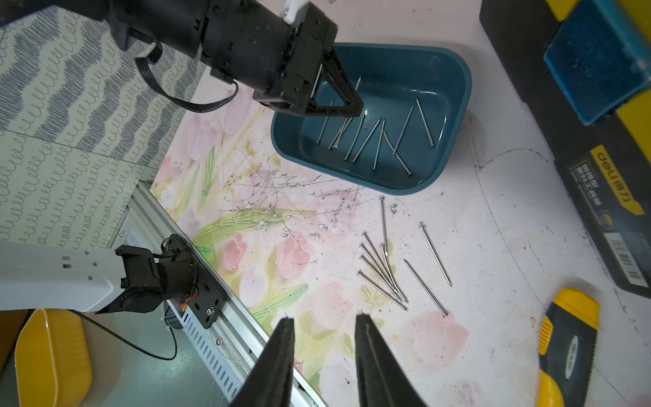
<question>Checking: how far is the point at <441, 15> from the point at <68, 215>?
[1] 162.4 centimeters [2] 82.2 centimeters</question>
<answer>[2]</answer>
<question>What is the depth value of the point at <411, 226>?
[1] 30.4 centimeters [2] 3.0 centimeters [3] 14.1 centimeters [4] 6.5 centimeters</question>
<answer>[1]</answer>
<question>Camera-to-point at <268, 34> range?
[1] 26.3 centimeters [2] 40.3 centimeters [3] 11.2 centimeters [4] 17.1 centimeters</question>
<answer>[4]</answer>
<question>Can you estimate how far the point at <268, 34> is from the point at <482, 329>?
[1] 69.1 centimeters [2] 136.9 centimeters [3] 34.8 centimeters</question>
<answer>[3]</answer>
<question>What's the distance between the point at <380, 239> and the point at <411, 226>?
[1] 0.8 centimeters [2] 4.4 centimeters [3] 1.4 centimeters [4] 2.5 centimeters</question>
<answer>[2]</answer>
<question>How far is the point at <68, 215> from where the picture was taken?
[1] 51.7 centimeters [2] 25.6 centimeters</question>
<answer>[1]</answer>
<question>Camera distance of the point at <482, 329>?
[1] 25.8 centimeters [2] 10.8 centimeters [3] 16.7 centimeters</question>
<answer>[1]</answer>
